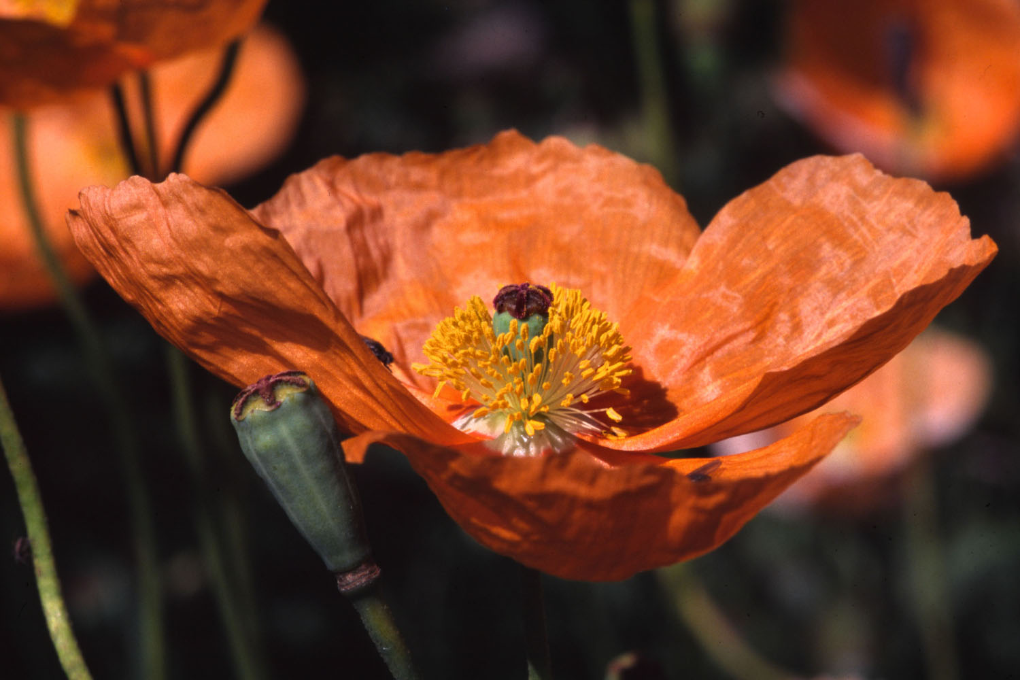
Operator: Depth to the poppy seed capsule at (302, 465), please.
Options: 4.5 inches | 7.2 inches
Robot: 4.5 inches
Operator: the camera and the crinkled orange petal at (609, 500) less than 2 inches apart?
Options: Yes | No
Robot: No
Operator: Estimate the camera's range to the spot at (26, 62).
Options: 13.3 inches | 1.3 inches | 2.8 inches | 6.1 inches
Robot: 6.1 inches
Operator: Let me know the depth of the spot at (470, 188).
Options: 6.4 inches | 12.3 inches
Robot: 6.4 inches
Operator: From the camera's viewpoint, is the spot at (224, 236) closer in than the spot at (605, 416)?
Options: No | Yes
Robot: Yes
